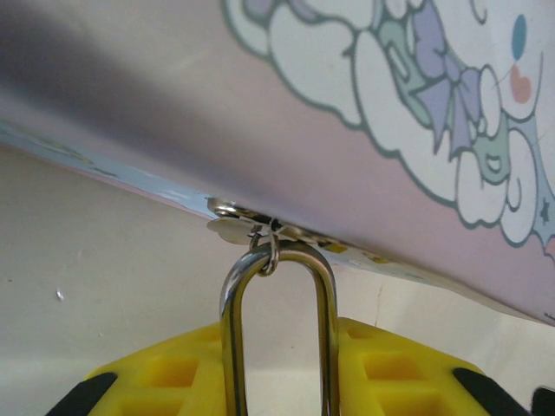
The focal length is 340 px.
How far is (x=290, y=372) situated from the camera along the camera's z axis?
13.4 centimetres

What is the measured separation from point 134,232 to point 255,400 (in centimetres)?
7.7

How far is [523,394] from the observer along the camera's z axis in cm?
30.4

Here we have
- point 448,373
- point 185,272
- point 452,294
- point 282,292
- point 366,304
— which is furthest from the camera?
point 452,294

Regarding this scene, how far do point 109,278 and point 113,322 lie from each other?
0.013 metres

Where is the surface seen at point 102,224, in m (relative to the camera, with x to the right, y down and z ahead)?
(-0.047, 0.005, 0.091)

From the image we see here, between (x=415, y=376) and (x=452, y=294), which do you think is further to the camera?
(x=452, y=294)

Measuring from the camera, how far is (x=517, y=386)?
0.961 ft

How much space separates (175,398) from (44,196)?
5.9cm

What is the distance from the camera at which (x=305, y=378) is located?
5.50 inches

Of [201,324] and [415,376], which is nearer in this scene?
[415,376]

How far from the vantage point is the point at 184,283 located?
0.106 m

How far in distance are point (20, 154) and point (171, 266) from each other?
4.8 cm

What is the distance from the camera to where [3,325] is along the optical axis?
0.079 meters

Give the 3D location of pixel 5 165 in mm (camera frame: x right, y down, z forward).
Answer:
(-63, -9, 78)

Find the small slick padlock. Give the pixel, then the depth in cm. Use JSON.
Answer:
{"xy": [323, 321], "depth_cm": 7.3}

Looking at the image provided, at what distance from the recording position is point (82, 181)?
0.087 m

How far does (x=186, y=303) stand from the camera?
0.107 m
